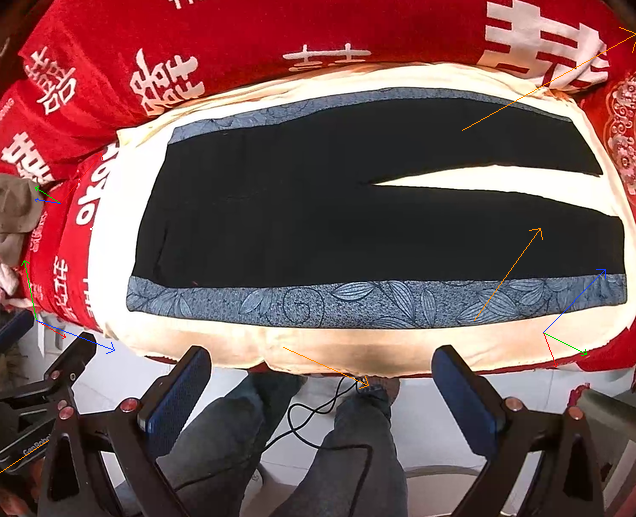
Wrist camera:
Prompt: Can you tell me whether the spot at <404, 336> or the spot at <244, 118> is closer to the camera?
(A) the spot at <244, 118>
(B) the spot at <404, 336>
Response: B

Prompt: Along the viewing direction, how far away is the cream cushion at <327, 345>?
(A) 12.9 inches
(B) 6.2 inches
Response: A

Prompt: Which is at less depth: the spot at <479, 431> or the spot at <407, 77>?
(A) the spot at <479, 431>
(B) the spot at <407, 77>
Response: A

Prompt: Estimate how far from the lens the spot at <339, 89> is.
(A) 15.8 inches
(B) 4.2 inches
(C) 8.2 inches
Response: A

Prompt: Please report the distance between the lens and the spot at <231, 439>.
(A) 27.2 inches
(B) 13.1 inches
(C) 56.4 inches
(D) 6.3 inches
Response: B

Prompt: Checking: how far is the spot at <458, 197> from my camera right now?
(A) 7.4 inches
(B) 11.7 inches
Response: B

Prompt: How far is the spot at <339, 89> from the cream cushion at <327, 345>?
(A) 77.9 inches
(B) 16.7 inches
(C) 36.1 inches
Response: B

